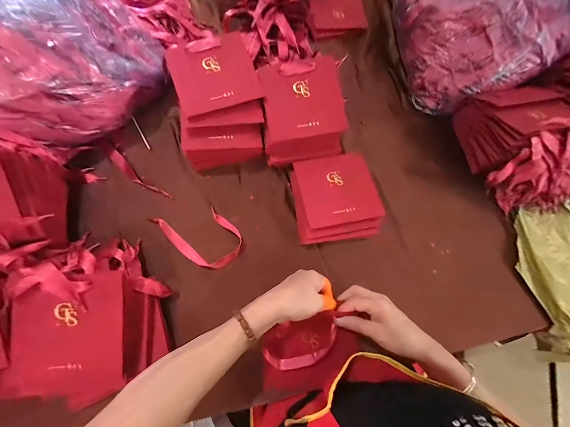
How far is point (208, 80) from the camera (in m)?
0.42
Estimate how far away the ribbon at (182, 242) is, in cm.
43.8
